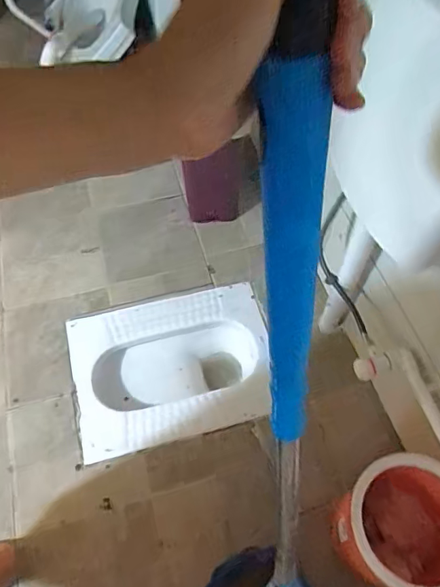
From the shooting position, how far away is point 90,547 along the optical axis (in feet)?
3.30

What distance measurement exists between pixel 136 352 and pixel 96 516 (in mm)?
436

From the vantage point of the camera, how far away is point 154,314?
1250 millimetres

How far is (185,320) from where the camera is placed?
4.033 feet

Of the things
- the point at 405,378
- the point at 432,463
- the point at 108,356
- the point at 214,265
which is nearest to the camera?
the point at 432,463

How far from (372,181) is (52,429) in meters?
0.92

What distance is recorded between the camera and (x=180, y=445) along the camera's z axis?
1.09 meters

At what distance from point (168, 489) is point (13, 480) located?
1.161 feet

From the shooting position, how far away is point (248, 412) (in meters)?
1.12

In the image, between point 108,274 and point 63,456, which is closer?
point 63,456

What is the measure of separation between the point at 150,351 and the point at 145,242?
0.32 meters

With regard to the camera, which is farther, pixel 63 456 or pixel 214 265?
pixel 214 265

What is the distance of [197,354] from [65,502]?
506 mm

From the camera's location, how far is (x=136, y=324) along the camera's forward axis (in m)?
1.24

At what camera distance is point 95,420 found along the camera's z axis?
3.686 ft

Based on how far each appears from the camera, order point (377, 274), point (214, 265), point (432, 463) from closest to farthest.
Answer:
point (432, 463)
point (377, 274)
point (214, 265)

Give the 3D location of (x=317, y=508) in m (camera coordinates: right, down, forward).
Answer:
(0.214, 0.473, 1.034)

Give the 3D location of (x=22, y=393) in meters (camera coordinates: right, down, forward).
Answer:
(-0.493, 0.248, 1.173)

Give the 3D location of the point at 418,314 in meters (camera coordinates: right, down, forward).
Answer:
(0.372, 0.039, 0.881)

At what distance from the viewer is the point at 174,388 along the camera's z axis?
4.538 ft

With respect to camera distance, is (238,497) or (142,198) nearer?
(238,497)

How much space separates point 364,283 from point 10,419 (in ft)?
2.94

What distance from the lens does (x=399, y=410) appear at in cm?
93.0
